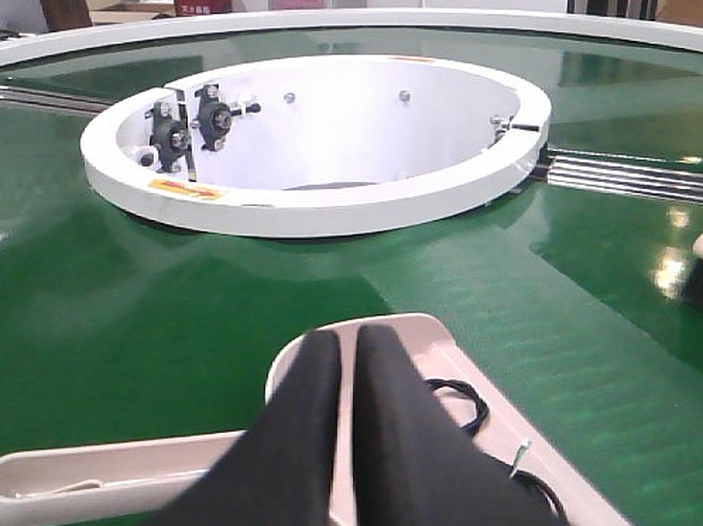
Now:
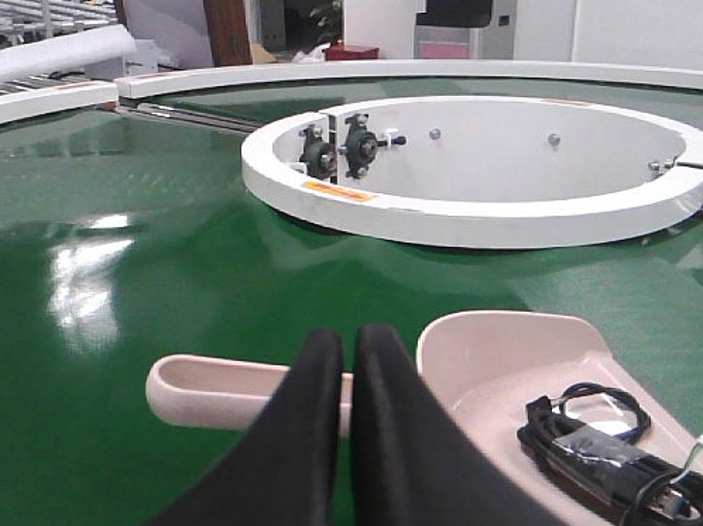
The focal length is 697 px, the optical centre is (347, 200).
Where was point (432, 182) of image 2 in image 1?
[291, 146]
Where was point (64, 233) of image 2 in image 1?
out of view
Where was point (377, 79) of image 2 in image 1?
[227, 35]
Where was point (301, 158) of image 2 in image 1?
[151, 140]
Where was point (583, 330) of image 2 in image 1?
[428, 323]
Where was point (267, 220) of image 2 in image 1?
[115, 221]
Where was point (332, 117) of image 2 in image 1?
[180, 92]
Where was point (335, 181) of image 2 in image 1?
[190, 160]
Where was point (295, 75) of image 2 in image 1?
[138, 36]
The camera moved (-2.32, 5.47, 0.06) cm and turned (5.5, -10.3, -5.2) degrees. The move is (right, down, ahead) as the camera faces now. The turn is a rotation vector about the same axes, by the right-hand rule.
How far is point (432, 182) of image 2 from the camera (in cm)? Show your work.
Match in image 1: (291, 146)
Lens distortion: small
Corrected for the turn = (291, 146) rotated by (-5.5, 10.3, 5.2) degrees = (419, 214)
Parallax in y = 214 − 182 = 32 px
Pixels from centre = 214 − 200 = 14 px
Depth = (focal length × move down − pixels from centre × move ahead) ÷ parallax = (697 × 5.47 − 14 × 0.06) ÷ 32 = (3812.59 − 0.84) ÷ 32 = 3811.75 ÷ 32 = 119.1 cm
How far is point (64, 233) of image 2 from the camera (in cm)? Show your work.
Match in image 1: out of view, so can't triangulate
Depth ≈ 68.8 cm
